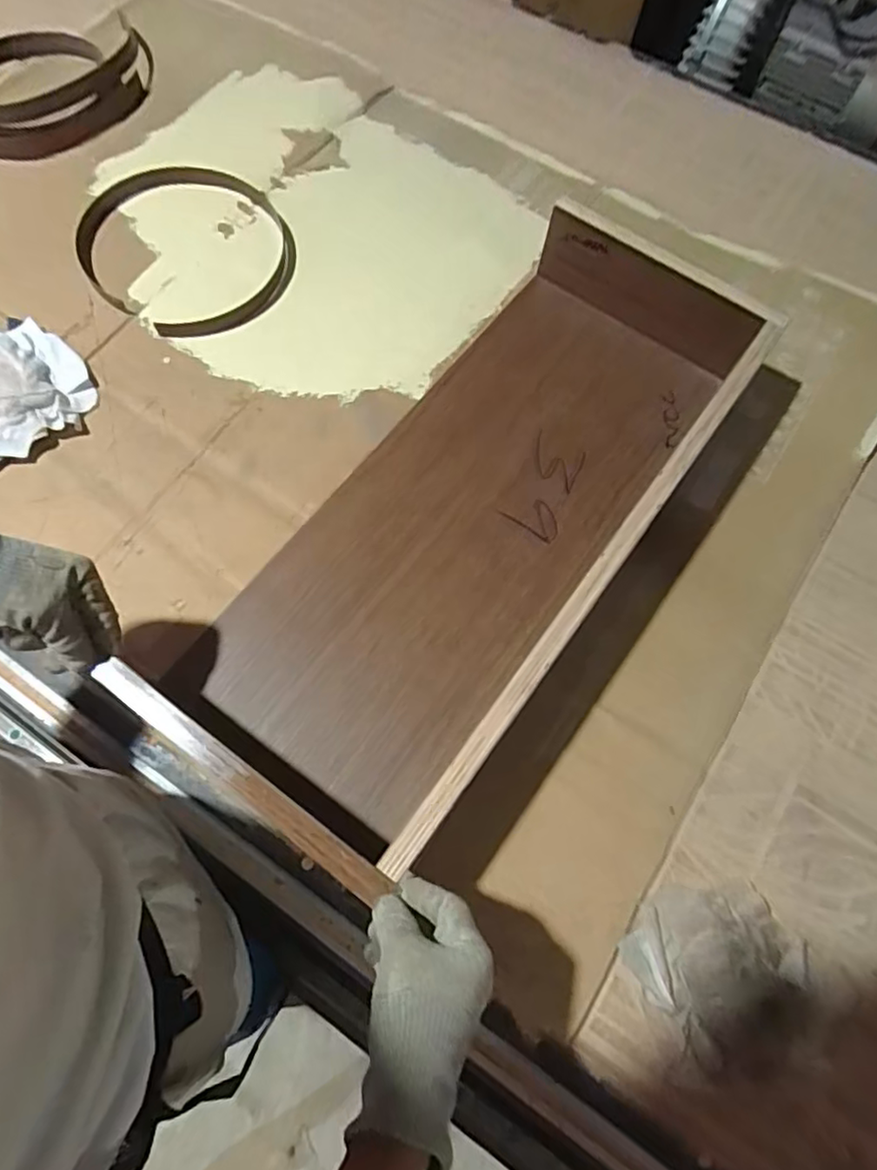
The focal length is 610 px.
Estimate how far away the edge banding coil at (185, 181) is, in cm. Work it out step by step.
Edge pixels: (75, 253), (296, 253)
True span ≈ 28.4 cm
Span in the image = 296 − 75 = 221 px
Depth = focal length × true span ÷ span in the image = 610 × 28.4 ÷ 221 = 78.4 cm
